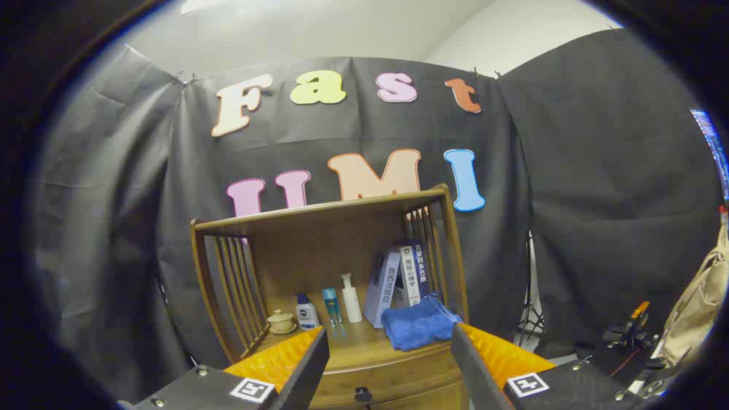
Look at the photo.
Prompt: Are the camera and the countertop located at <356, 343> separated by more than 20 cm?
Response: Yep

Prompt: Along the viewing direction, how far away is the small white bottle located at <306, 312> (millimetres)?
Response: About 641 mm

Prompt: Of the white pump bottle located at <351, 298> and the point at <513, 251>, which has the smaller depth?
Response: The white pump bottle located at <351, 298>

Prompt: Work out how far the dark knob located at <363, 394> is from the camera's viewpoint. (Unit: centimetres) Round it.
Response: About 35 cm

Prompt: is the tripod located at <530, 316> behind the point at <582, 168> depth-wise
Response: Yep

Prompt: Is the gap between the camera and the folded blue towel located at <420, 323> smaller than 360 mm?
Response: Nope

